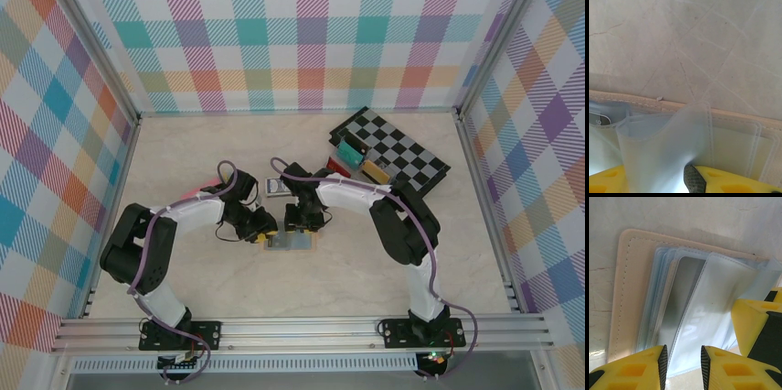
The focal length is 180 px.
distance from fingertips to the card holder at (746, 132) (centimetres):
4.5
